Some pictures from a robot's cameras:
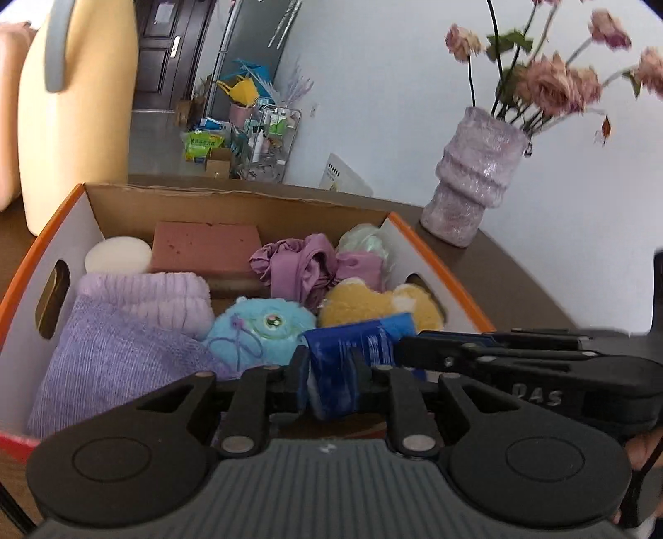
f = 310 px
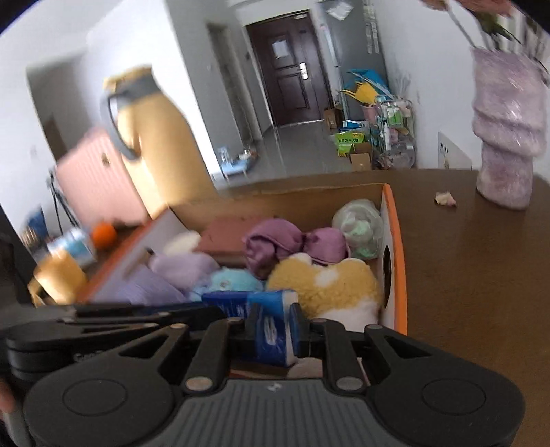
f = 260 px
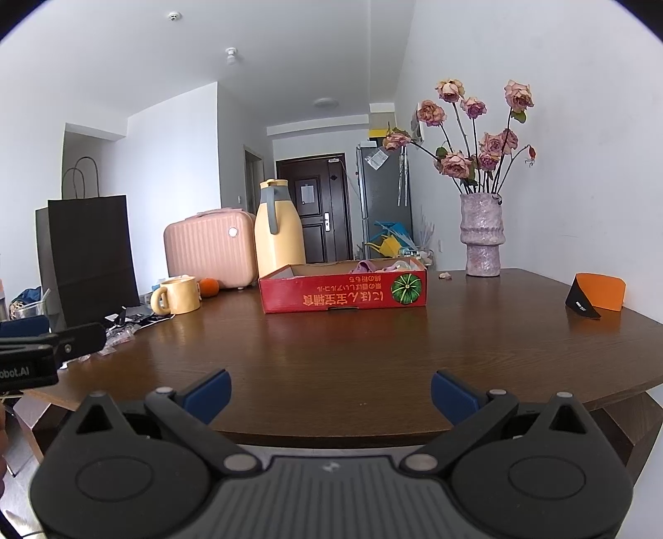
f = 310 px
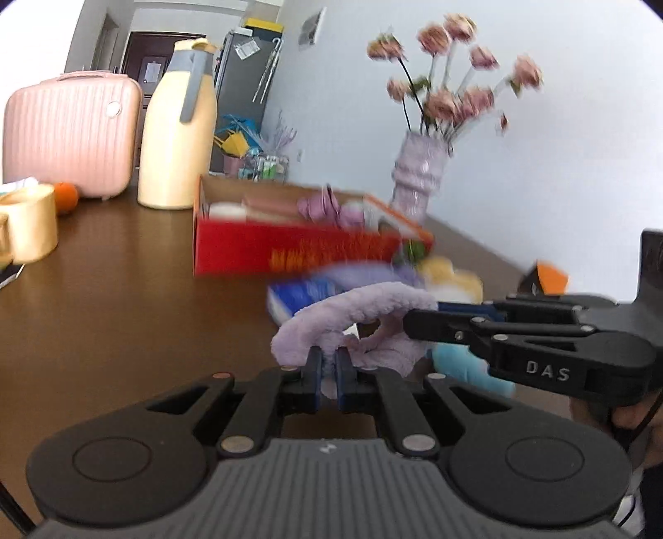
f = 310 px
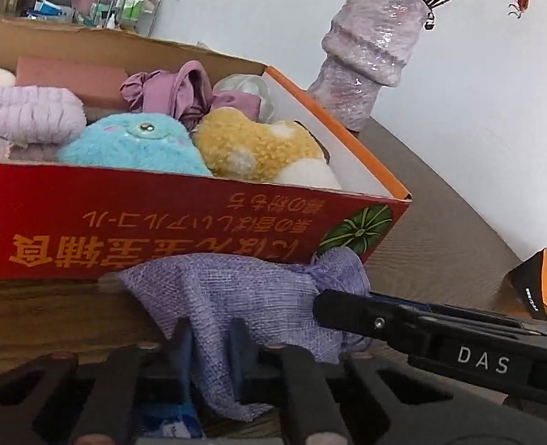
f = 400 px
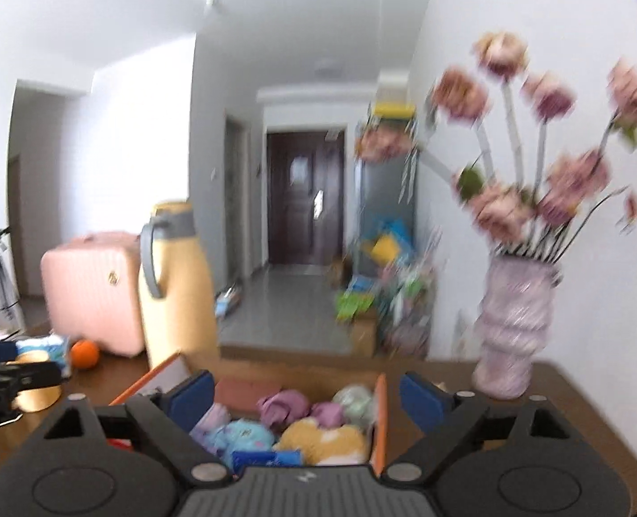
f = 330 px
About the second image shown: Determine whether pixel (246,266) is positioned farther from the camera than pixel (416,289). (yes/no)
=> Yes
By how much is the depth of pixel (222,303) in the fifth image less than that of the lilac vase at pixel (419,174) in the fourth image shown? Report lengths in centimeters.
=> 58.8
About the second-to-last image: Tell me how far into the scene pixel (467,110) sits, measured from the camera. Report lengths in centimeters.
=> 64.7
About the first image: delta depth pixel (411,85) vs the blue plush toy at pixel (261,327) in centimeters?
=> 72.4
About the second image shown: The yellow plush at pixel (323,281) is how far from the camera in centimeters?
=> 20.1
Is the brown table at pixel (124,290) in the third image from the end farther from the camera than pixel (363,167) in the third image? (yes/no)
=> No
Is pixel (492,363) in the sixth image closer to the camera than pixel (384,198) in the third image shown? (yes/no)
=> Yes
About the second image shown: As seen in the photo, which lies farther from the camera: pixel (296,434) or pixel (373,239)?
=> pixel (373,239)
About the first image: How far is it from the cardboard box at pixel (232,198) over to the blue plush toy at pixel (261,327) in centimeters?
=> 13.8
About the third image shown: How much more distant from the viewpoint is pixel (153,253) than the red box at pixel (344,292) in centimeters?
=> 255.8
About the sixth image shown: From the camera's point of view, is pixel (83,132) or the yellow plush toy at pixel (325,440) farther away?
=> pixel (83,132)
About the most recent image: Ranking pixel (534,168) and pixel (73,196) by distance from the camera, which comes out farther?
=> pixel (73,196)
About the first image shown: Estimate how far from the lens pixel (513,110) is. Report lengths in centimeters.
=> 38.9
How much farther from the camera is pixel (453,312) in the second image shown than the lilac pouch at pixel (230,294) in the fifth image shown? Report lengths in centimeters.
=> 4.1
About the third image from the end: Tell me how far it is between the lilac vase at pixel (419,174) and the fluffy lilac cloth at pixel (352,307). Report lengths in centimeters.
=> 68.8
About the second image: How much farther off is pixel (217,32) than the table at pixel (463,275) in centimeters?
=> 243.2
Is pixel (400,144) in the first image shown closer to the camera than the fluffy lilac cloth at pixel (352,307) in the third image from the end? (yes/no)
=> No
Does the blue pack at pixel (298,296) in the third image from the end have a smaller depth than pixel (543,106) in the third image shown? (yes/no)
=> Yes
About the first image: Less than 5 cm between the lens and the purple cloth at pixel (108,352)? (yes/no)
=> No
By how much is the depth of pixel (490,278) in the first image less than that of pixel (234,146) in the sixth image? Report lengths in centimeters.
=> 347.1
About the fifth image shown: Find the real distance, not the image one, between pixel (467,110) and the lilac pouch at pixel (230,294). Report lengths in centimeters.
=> 66.0
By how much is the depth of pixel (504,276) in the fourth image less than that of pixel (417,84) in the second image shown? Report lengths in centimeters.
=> 59.6
